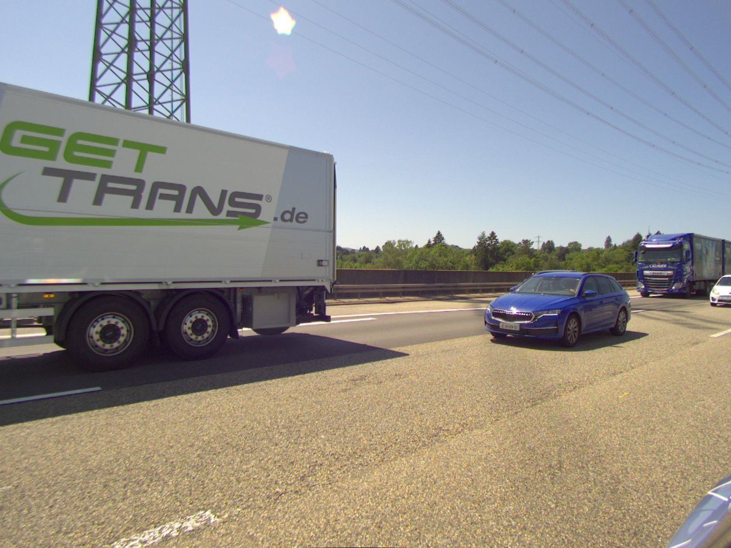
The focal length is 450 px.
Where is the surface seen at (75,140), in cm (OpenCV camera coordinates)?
(-388, -172, 599)

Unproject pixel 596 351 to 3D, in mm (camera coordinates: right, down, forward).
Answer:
(4297, 1382, 8513)

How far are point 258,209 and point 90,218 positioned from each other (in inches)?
102

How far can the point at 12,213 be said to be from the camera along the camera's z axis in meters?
5.55

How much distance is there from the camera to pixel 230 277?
7.51m

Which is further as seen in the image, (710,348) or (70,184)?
(710,348)

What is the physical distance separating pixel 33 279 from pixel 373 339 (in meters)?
5.94

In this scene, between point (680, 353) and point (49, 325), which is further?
point (680, 353)

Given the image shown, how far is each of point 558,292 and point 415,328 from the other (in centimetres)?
336

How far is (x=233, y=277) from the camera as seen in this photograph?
7.55 m

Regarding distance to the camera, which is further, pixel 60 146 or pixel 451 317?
pixel 451 317

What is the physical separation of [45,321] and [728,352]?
1197 cm

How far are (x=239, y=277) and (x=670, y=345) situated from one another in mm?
8566

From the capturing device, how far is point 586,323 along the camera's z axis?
921 cm

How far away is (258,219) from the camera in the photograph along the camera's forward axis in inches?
309

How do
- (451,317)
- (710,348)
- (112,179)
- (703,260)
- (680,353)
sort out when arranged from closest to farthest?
(112,179), (680,353), (710,348), (451,317), (703,260)

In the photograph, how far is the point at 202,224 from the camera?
720 centimetres

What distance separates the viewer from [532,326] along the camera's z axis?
29.0 ft

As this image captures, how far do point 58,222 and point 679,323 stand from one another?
15.2 metres

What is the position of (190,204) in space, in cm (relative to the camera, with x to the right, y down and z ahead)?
(-275, -105, 706)

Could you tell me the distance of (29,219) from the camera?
568 cm

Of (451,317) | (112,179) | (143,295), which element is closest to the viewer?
(112,179)

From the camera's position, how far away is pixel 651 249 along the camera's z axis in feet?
96.2
